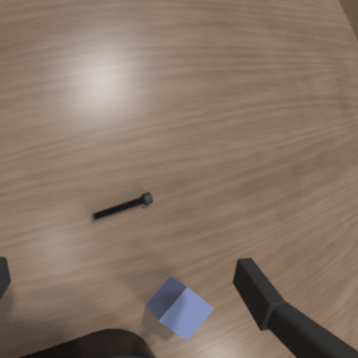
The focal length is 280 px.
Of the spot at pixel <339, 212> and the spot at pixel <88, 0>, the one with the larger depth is the spot at pixel <339, 212>.
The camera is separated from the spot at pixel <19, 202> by 0.146m.
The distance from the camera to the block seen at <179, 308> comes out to 0.156m.
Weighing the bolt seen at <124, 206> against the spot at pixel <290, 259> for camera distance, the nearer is the bolt seen at <124, 206>.
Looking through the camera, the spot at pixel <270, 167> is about 0.226m away.
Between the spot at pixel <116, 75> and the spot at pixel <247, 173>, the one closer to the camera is the spot at pixel <116, 75>.
